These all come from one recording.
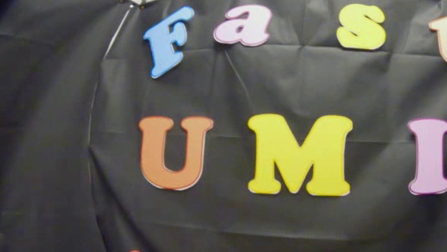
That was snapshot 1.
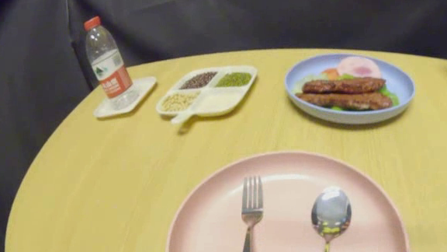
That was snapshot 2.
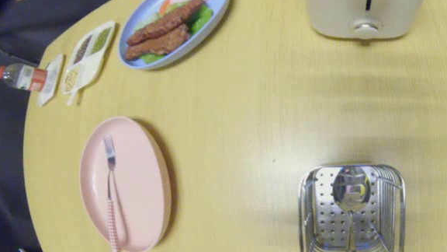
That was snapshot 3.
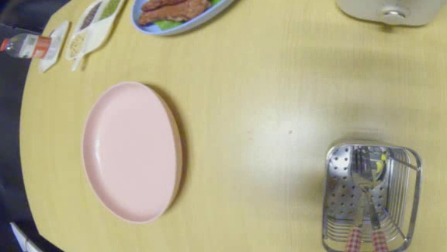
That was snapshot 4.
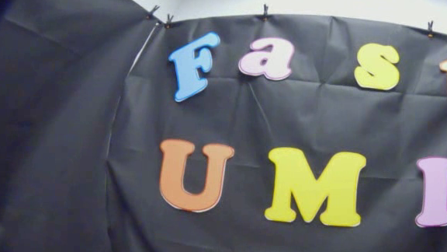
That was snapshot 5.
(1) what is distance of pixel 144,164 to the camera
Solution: Around 1.038 m.
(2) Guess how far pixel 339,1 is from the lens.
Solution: About 1.072 m.
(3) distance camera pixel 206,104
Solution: Approximately 1.037 m.
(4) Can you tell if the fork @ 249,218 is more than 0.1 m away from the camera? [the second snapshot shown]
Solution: Yes
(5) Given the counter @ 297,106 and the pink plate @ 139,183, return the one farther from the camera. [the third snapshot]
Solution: The pink plate, by depth.
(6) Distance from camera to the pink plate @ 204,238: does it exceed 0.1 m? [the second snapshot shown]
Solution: Yes
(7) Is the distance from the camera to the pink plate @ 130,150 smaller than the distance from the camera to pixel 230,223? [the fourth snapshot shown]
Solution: No
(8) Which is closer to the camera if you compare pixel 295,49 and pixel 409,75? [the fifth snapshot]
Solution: Should be pixel 409,75.
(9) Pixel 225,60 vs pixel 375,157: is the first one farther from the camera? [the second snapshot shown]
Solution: Yes
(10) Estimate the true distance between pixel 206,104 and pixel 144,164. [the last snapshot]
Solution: I'd say 0.391 m.
